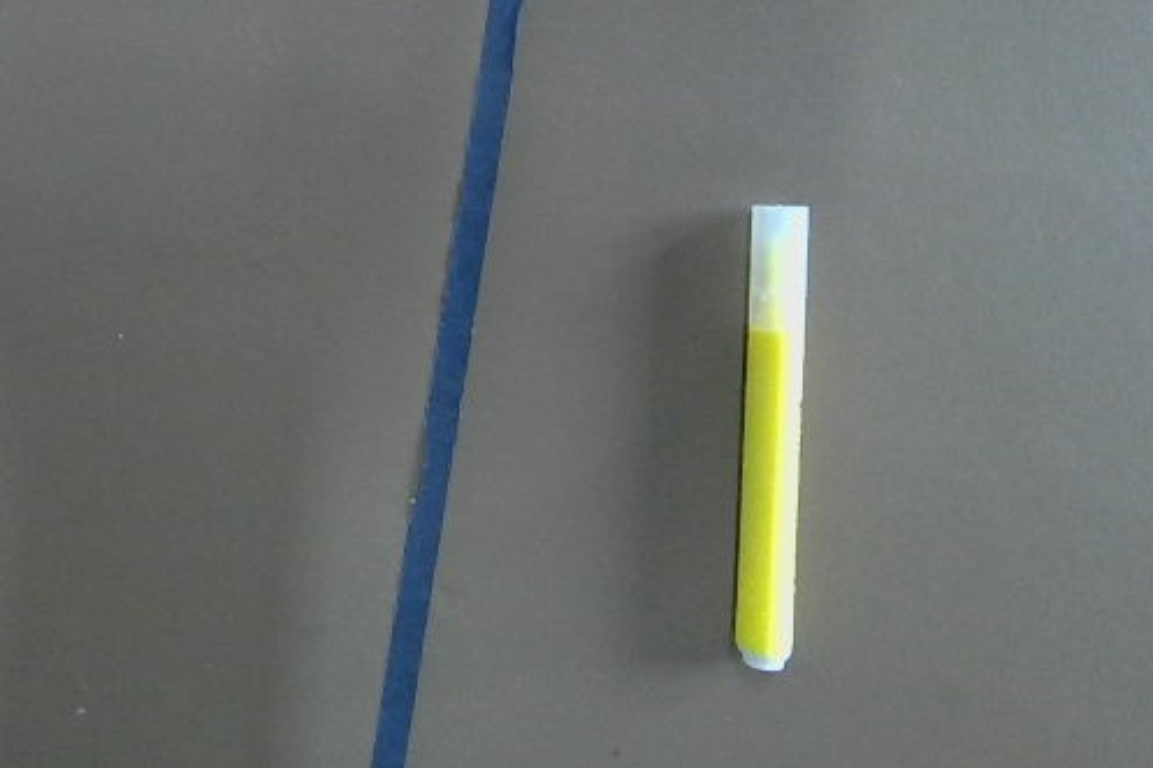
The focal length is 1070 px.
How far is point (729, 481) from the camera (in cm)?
31.8
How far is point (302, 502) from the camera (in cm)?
32.0
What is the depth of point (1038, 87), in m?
0.312
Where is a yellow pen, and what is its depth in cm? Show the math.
Position in the image: (780, 228)
Edge pixels: (762, 669), (780, 208)
Span in pixels = √((780 - 762)² + (669 - 208)²) = 461 px
Actual span ≈ 13.4 cm
Depth = focal length × actual span / span in pixels = 1070 × 13.4 / 461 = 31.1 cm
